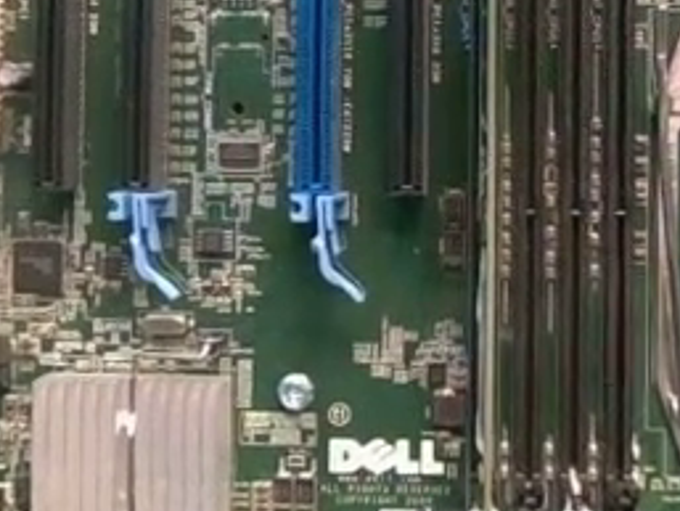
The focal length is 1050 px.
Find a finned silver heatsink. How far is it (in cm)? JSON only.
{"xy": [130, 483], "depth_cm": 23.5}
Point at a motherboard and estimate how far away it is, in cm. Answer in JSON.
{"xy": [601, 80], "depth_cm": 24.1}
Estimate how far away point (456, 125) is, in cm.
24.3
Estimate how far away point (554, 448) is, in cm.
23.6
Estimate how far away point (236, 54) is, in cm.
24.6
